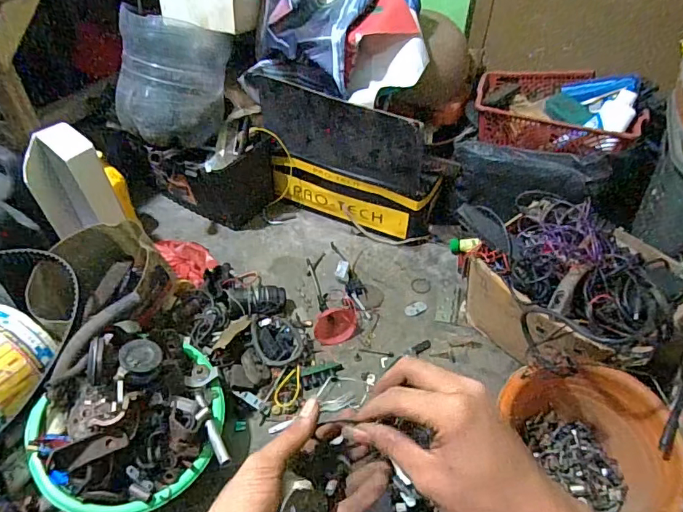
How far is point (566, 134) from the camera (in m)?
1.055
